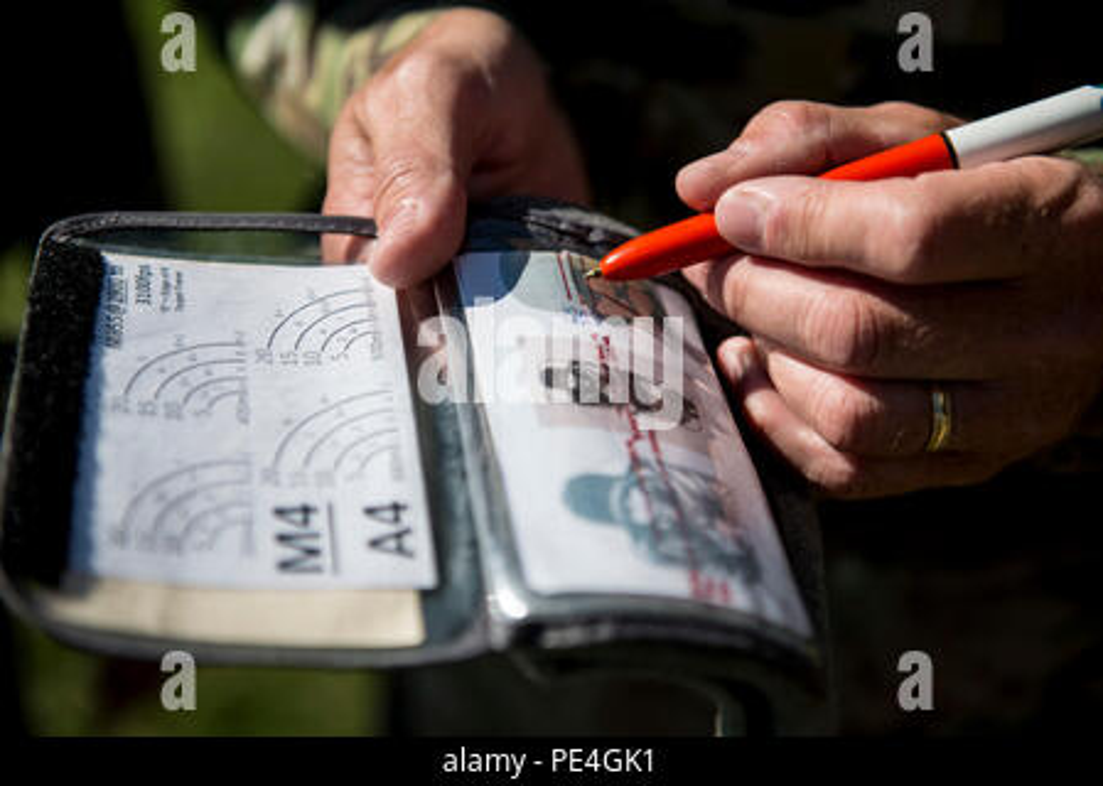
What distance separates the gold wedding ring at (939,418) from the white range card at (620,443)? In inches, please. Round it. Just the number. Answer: 3
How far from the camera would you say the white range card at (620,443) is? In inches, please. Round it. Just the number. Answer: 12
